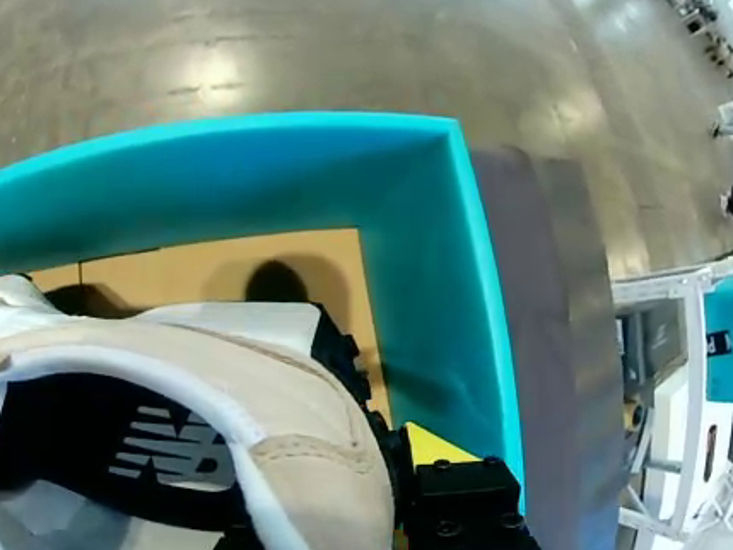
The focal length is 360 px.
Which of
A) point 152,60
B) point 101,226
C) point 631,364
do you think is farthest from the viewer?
point 152,60

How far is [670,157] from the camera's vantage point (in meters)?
2.129

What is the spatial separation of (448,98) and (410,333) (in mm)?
1407

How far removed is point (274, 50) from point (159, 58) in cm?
43.8

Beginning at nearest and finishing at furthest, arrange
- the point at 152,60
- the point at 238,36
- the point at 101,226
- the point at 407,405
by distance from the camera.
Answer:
the point at 101,226 → the point at 407,405 → the point at 152,60 → the point at 238,36

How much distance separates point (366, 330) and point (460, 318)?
0.370 ft

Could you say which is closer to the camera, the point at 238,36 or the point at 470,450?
the point at 470,450

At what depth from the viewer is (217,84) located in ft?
3.430

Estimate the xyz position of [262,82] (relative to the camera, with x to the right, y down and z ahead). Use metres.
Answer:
(-0.368, -0.676, 1.097)

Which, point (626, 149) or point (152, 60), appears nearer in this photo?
point (152, 60)

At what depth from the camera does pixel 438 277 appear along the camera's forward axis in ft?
0.551

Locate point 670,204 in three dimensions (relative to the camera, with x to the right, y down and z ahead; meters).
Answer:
(2.295, -0.581, 1.972)

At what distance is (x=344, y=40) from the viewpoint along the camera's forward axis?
1229mm

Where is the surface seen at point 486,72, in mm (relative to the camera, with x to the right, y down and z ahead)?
(556, -973, 1452)

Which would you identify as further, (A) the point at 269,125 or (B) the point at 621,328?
(B) the point at 621,328

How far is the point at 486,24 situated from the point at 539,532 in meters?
2.128

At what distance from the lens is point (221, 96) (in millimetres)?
1045

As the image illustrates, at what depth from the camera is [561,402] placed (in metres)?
0.317

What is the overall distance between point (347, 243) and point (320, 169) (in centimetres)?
10.6

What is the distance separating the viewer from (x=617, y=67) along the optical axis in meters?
2.057

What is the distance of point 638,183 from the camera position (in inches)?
70.69

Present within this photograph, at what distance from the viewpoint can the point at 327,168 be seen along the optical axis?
15.8 cm

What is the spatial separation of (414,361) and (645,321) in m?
0.967
